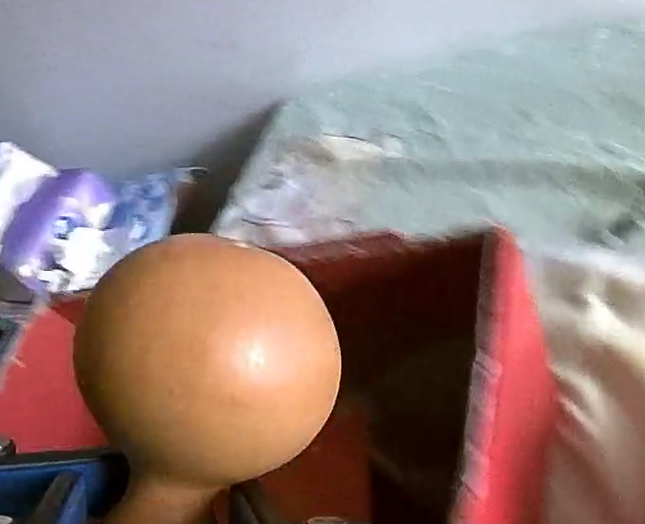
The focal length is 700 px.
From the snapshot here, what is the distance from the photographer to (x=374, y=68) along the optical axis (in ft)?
2.40

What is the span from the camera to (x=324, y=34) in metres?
0.72

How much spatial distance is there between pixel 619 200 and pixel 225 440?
0.42 meters

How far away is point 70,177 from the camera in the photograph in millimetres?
769

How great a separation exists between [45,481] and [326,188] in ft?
1.64

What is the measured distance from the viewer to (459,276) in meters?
0.33

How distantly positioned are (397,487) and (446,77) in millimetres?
450

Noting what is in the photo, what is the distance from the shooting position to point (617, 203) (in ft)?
1.51

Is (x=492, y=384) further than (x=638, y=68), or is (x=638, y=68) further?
(x=638, y=68)

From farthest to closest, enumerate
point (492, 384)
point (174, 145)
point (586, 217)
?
point (174, 145) → point (586, 217) → point (492, 384)

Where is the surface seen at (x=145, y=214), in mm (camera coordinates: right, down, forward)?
(-193, -53, 762)

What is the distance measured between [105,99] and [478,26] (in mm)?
477

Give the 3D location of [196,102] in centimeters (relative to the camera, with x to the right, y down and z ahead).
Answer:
(-14.6, -19.3, 83.1)

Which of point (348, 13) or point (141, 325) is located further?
point (348, 13)

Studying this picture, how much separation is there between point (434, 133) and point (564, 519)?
36.8 centimetres

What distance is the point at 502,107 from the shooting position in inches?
23.50

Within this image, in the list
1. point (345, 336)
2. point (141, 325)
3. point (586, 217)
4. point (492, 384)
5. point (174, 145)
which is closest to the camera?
point (141, 325)

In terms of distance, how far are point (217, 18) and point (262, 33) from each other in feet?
0.17

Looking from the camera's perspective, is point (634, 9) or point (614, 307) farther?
point (634, 9)

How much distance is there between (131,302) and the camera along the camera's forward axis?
0.12m

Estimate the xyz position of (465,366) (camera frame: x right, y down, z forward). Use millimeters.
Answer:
(78, 54, 375)

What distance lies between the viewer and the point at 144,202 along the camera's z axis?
2.575 ft

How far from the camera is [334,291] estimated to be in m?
0.36
